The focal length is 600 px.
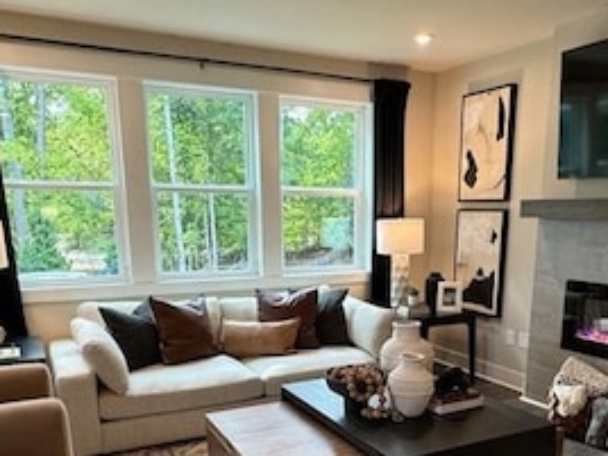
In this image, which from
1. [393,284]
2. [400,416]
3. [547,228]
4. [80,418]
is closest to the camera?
[400,416]

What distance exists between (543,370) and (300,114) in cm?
267

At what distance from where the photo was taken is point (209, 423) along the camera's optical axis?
2668 millimetres

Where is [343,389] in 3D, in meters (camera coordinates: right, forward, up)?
(0.18, 2.56, -0.72)

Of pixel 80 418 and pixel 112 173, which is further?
pixel 112 173

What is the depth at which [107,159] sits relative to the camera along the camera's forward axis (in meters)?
4.32

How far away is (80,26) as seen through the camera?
416cm

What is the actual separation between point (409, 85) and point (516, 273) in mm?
1775

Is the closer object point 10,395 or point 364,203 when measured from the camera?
point 10,395

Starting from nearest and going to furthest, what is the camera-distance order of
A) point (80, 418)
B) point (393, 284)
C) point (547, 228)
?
point (80, 418), point (547, 228), point (393, 284)

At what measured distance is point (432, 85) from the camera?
533 cm

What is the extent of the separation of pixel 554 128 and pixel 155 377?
3.02 metres

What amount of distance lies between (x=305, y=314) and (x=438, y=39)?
207 centimetres

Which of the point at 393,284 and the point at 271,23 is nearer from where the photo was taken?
the point at 271,23

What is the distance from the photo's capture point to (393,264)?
16.0 ft

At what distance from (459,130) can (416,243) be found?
3.40 ft

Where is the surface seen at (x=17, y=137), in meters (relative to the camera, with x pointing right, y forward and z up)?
(-1.79, 4.15, 0.51)

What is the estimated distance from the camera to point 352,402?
2525 mm

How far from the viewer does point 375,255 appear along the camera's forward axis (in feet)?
16.7

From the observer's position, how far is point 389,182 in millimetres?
5102

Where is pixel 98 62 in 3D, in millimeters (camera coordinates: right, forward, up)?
(-1272, 4220, 981)

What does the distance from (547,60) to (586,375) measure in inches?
85.1

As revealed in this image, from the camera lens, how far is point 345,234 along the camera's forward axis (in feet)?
16.9
